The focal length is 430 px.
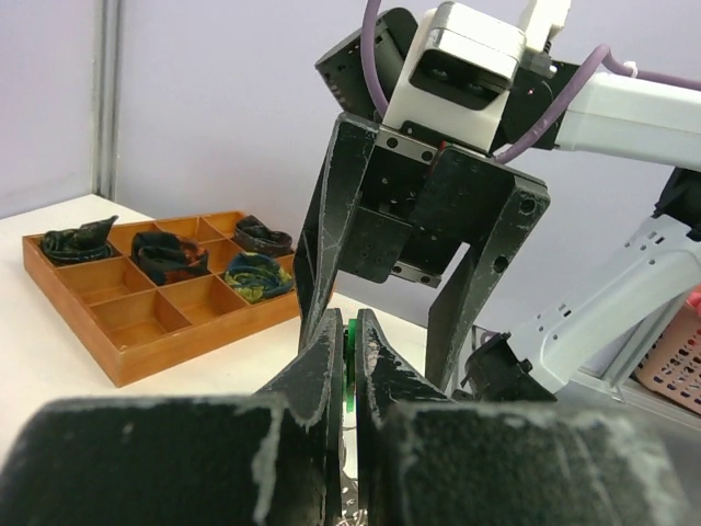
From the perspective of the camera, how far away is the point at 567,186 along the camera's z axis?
0.655m

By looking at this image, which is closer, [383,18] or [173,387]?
[383,18]

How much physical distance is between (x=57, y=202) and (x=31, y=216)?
0.087 m

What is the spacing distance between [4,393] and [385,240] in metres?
0.408

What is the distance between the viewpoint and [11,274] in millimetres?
548

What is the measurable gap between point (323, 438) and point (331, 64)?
0.266m

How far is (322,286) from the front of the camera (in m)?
0.208

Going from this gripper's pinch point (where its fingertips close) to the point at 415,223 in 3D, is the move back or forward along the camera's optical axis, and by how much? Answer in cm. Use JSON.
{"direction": "forward", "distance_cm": 9.5}

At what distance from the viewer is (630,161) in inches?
24.41

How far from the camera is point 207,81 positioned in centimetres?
73.1

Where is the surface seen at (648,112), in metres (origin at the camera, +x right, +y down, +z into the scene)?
(0.209, -0.107, 0.303)

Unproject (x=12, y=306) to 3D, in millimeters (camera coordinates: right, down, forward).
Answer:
(-410, 52, 502)

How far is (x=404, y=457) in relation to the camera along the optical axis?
0.032 meters

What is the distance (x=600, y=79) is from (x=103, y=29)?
0.782 m

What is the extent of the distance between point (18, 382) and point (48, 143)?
1.528 feet

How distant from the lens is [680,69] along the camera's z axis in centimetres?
56.6

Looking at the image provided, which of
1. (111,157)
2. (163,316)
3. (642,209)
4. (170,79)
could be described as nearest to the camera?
(163,316)

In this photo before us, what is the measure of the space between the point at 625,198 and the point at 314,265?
0.602 metres

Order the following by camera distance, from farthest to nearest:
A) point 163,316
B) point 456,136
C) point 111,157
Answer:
point 111,157, point 163,316, point 456,136

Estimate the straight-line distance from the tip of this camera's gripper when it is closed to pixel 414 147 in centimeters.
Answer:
11.2

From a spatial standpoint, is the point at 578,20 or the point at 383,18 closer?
the point at 383,18

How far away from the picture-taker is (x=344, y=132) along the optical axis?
0.671 ft

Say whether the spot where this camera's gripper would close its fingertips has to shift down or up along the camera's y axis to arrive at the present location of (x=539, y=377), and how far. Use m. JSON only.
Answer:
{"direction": "down", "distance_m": 0.094}

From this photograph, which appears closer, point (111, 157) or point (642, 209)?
point (642, 209)

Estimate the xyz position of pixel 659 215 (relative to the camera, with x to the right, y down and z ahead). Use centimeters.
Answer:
(28.1, -4.4, 39.3)

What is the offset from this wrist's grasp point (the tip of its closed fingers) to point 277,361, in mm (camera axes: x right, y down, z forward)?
(-101, 109, 405)

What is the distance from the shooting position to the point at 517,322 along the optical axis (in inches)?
29.81
